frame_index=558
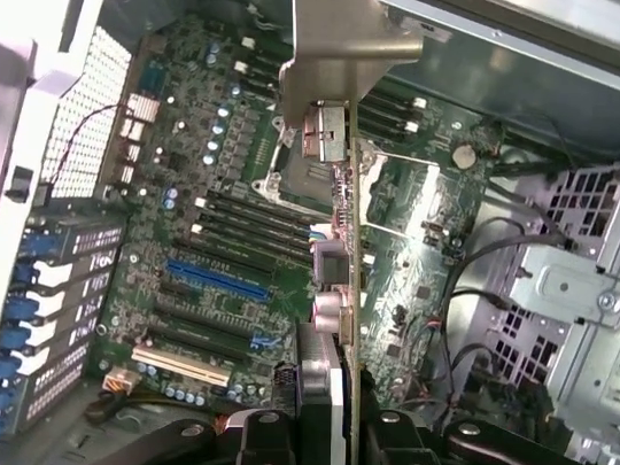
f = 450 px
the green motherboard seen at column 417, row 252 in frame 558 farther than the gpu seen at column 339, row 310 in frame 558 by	26.4 cm
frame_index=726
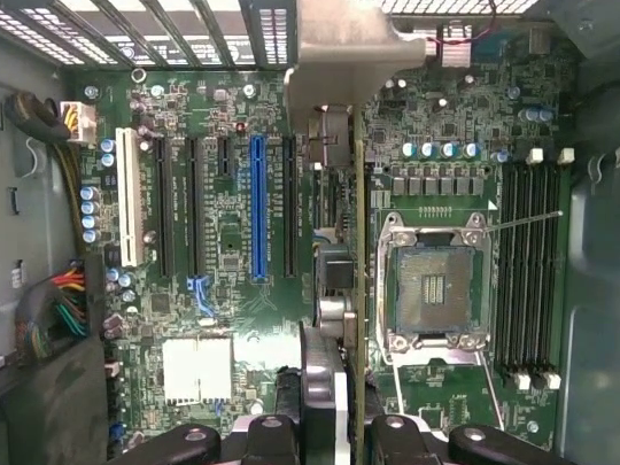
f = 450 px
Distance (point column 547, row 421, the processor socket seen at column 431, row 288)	12.9 cm
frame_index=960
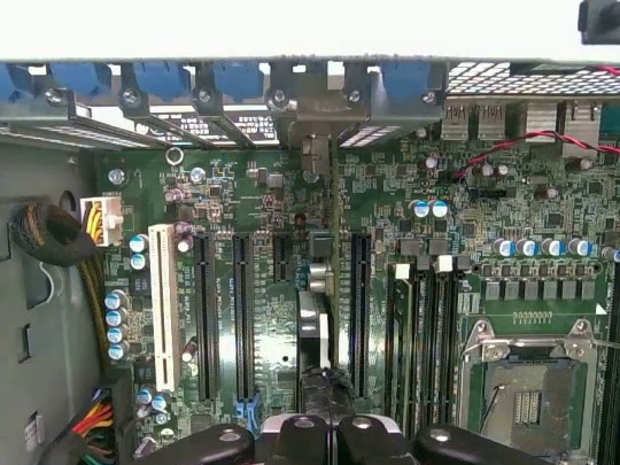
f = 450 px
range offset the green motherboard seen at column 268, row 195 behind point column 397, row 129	8.7 cm
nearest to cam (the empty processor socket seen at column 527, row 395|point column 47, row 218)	point column 47, row 218
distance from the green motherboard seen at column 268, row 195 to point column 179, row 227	4.7 cm
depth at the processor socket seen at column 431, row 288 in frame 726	30.2 cm
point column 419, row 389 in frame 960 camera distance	24.7 cm
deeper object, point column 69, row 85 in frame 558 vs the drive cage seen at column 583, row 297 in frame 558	the drive cage seen at column 583, row 297 in frame 558
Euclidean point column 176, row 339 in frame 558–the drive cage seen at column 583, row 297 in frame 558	32.3 cm
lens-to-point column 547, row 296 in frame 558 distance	32.3 cm
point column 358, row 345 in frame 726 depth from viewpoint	12.1 cm
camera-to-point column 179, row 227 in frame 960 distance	22.4 cm
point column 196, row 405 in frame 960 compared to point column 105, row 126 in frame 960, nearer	point column 105, row 126 in frame 960
